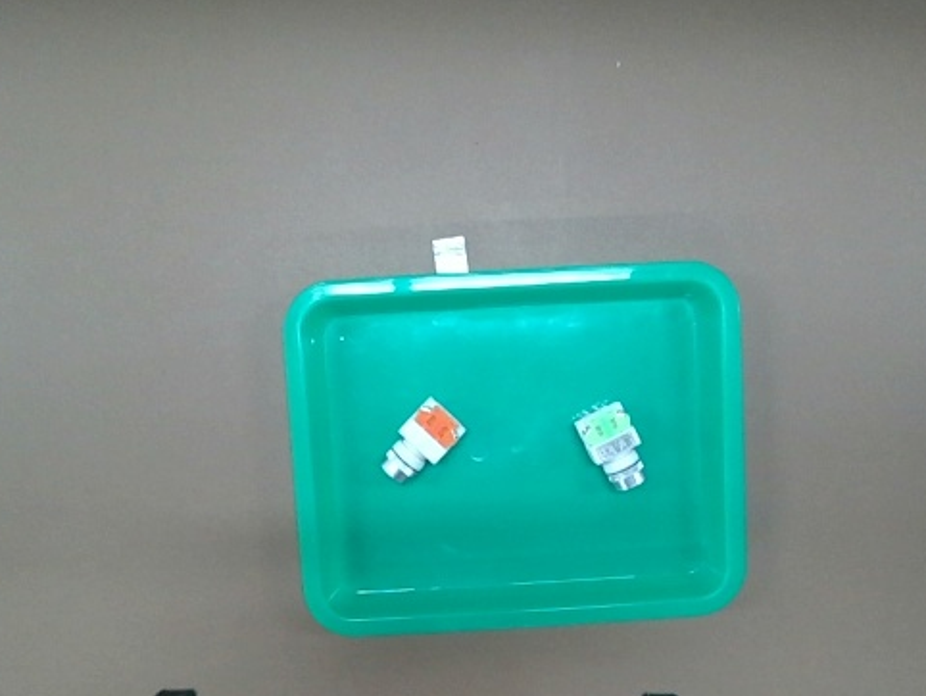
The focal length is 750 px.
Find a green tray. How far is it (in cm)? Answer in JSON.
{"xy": [321, 535], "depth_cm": 55.6}
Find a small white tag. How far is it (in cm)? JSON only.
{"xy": [448, 250], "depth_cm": 56.4}
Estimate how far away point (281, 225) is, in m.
0.56
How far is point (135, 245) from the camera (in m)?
0.56
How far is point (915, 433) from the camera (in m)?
0.58
